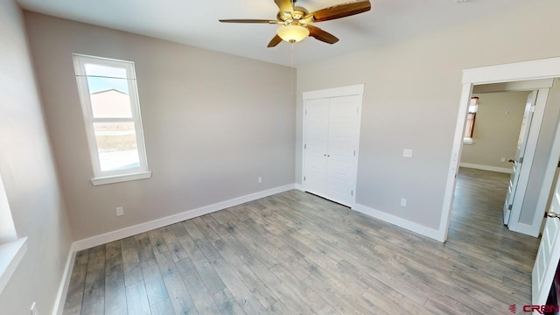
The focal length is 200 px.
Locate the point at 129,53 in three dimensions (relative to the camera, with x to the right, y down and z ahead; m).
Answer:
(-1.87, -1.29, 2.55)

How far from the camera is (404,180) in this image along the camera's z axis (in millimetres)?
2959

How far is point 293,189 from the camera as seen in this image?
4.68 meters

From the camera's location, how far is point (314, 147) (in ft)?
13.8

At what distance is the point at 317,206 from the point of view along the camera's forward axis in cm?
373

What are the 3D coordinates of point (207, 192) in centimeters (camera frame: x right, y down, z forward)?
(-122, 58, 346)

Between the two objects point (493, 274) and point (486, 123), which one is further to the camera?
point (486, 123)

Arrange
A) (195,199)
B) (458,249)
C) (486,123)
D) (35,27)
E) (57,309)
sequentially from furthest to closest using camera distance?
(486,123) > (195,199) > (458,249) > (35,27) > (57,309)

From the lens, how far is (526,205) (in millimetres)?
2756

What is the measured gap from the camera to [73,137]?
233cm

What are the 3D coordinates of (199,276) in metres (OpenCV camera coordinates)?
(-0.82, 1.21, 2.08)

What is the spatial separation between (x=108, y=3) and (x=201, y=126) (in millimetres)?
1668

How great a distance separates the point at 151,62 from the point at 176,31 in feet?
1.83

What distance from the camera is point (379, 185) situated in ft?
10.6

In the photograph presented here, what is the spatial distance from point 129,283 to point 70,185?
1368 millimetres

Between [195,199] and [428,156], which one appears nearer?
[428,156]

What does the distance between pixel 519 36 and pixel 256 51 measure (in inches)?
118

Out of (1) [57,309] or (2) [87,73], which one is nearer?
(1) [57,309]

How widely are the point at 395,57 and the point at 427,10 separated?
843 mm

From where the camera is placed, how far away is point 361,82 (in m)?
3.24

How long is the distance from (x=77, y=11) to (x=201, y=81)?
1.40 m

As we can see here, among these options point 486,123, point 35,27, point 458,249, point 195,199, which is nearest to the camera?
point 35,27

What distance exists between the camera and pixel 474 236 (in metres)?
2.75
